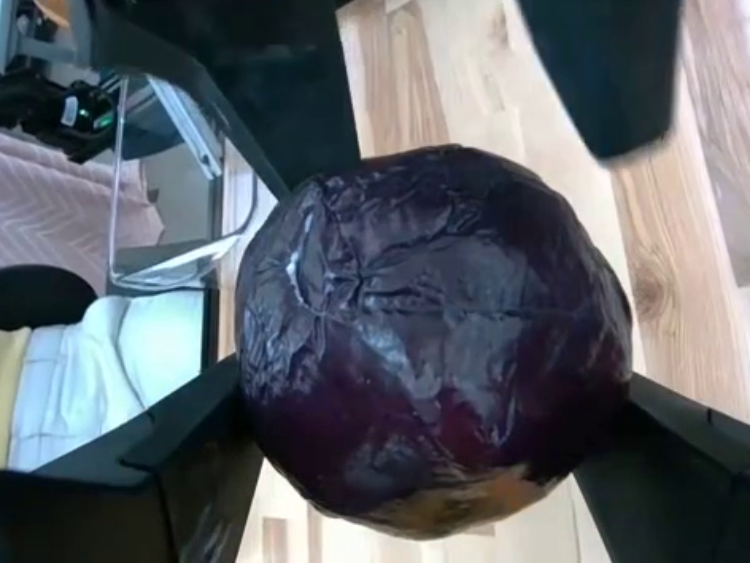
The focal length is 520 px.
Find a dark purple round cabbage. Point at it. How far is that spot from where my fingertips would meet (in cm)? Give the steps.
Where the fingertips would meet: at (412, 368), depth ≈ 10.9 cm
Dark purple round cabbage: at (436, 317), depth ≈ 6.4 cm
Ahead = object depth - fingertip depth = 6.4 - 10.9 = -4.5 cm
Right of the fingertips ≈ -0.1 cm
Down from the fingertips ≈ -1.4 cm
Distance = √(ahead² + right² + down²) = √((-4.5)² + (-0.1)² + (-1.4)²) = 4.7 cm
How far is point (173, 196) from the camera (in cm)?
48.0
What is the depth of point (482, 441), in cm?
6.3
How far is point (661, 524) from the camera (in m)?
0.074
